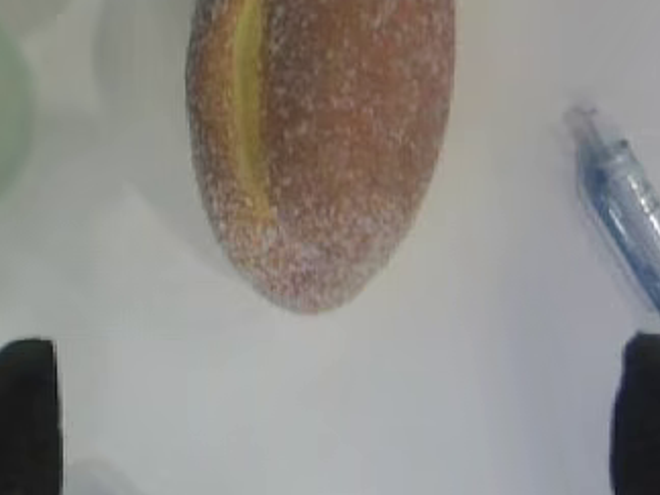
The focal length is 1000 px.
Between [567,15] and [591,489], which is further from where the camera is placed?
[591,489]

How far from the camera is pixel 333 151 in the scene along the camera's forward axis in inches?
8.49

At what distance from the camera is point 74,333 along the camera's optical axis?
0.287m

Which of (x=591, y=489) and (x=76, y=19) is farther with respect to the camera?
(x=591, y=489)

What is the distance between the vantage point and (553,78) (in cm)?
27.3

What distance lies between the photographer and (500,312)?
0.937 ft

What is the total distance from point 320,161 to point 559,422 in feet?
0.397

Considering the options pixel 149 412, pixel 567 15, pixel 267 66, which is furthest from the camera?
pixel 149 412

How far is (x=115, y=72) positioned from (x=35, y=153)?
0.032 metres

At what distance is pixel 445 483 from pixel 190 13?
151mm

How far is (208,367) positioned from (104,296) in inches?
1.40

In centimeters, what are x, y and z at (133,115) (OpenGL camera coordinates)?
(-5.5, 3.7, -27.5)

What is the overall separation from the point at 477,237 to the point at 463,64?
1.91 inches

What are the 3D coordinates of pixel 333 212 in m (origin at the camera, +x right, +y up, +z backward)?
(0.001, 0.008, -0.222)

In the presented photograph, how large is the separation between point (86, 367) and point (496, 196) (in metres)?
0.125

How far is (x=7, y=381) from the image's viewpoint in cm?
10.5

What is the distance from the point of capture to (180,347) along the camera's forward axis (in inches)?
11.33

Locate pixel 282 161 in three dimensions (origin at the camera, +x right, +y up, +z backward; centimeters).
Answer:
(-1.1, 1.9, -21.9)

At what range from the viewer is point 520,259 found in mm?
283

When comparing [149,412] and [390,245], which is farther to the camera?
[149,412]

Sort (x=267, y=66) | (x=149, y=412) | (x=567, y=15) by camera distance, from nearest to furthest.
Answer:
(x=267, y=66), (x=567, y=15), (x=149, y=412)

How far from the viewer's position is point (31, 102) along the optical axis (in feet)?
0.900

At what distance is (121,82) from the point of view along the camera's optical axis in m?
0.273
